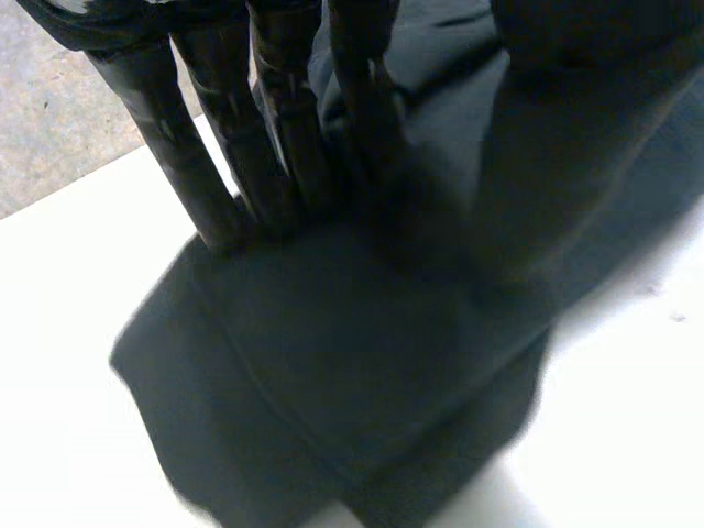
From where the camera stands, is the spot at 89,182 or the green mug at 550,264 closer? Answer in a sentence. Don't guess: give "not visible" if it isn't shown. not visible
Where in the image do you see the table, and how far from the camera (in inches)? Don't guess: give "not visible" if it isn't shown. 65,329, 16 inches
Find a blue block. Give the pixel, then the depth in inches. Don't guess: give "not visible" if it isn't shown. not visible
